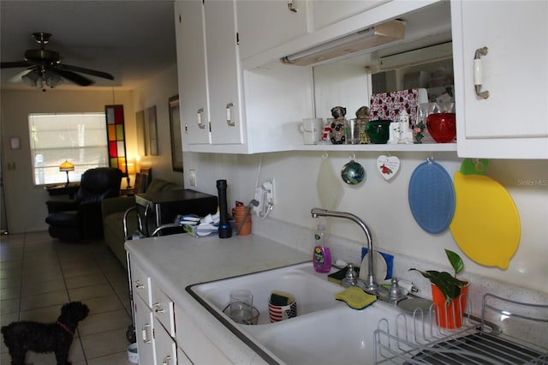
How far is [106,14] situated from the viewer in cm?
344

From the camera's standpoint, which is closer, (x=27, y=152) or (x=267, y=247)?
(x=267, y=247)

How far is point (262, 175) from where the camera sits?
2.46 m

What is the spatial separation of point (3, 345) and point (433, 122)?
3345 millimetres

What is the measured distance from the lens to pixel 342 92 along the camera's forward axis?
5.85 feet

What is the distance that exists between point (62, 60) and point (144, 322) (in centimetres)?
401

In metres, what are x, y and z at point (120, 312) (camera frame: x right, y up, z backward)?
(-1.28, -1.08, -3.81)

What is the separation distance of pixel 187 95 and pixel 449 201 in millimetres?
1721

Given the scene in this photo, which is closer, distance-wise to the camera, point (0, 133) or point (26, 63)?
point (26, 63)

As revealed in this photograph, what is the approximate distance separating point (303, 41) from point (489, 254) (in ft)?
2.75

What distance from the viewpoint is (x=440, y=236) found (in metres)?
1.41

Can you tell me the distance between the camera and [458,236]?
1.34m

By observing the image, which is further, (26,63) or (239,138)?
(26,63)

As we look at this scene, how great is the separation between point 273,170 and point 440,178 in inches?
42.9

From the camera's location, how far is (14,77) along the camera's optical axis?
4707mm

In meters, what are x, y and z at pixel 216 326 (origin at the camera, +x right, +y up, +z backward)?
(-0.17, -0.41, -1.31)

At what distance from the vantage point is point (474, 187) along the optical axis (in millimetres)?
1274

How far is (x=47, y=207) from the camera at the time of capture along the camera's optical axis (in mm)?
7305

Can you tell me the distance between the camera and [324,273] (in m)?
1.78

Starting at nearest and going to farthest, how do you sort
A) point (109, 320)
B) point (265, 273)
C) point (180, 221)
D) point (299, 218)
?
point (265, 273) < point (299, 218) < point (180, 221) < point (109, 320)

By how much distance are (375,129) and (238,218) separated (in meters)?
1.28

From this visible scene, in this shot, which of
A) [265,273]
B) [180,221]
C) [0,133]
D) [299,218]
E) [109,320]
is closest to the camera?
[265,273]

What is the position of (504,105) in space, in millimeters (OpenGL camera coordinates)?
(445, 148, -881)
